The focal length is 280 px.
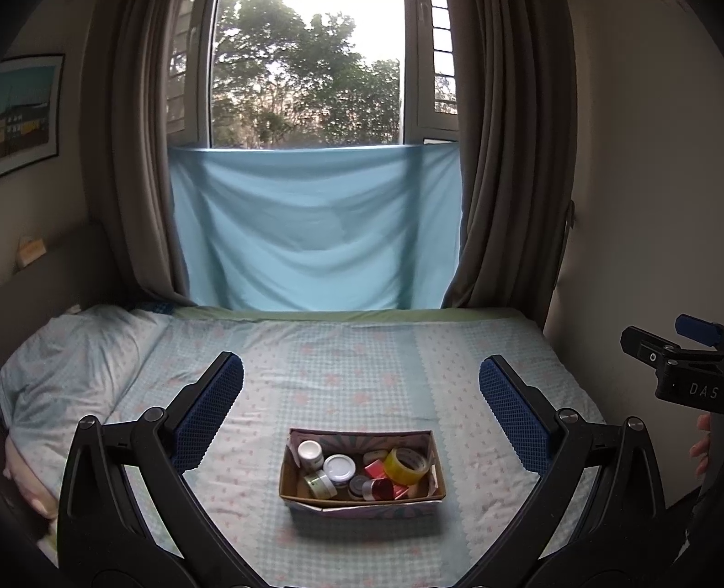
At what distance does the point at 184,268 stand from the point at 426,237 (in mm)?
1151

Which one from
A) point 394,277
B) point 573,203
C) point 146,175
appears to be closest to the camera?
point 146,175

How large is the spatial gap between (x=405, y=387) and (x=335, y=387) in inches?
7.94

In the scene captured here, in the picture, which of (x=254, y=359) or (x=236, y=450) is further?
(x=254, y=359)

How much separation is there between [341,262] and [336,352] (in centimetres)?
45.2

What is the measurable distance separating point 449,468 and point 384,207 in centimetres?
95.9

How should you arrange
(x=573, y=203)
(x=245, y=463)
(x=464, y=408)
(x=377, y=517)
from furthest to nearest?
(x=573, y=203)
(x=464, y=408)
(x=245, y=463)
(x=377, y=517)

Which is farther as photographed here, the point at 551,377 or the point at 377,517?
the point at 551,377

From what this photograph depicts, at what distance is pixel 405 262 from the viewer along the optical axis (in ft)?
4.078

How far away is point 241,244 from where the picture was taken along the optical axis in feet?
3.837

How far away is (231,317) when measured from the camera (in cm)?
103.9

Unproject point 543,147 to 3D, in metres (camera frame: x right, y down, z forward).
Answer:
(0.678, -0.531, 0.778)

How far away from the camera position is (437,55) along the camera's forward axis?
2.623 feet

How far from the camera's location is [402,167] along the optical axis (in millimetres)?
1033

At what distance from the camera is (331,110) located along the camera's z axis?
0.952m

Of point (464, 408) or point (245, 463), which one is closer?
point (245, 463)

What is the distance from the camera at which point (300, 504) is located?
0.406 meters

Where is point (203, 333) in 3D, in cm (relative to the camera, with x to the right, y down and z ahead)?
(-60.8, 15.9, 94.9)

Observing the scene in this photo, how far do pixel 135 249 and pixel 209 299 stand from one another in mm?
519

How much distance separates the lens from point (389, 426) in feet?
2.192

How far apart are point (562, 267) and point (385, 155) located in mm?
888

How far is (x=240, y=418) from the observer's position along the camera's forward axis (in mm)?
661

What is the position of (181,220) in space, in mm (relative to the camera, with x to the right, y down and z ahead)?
(-854, -332, 1096)
